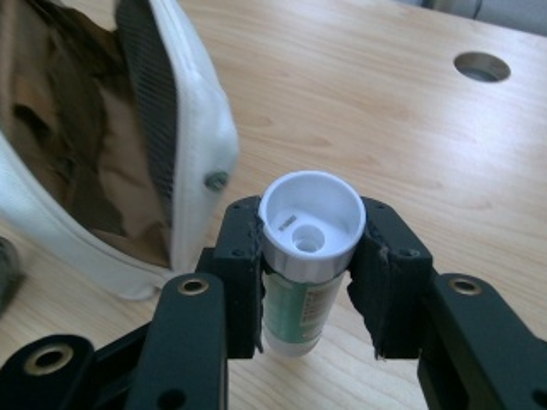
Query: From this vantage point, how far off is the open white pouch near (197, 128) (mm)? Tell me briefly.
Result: Depth: 146 millimeters.
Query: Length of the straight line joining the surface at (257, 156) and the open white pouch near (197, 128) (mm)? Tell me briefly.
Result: About 127 millimeters, straight-line.
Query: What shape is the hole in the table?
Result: The hole in the table is round.
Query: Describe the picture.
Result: A gripper holds a small tube with a white top above a wood-grain table, beside an open white bag with a brown lining.
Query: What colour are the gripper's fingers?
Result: Black
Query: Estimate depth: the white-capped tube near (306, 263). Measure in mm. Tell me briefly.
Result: Approximately 88 millimeters.
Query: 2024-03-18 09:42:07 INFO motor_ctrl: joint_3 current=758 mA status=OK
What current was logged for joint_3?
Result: 758 mA
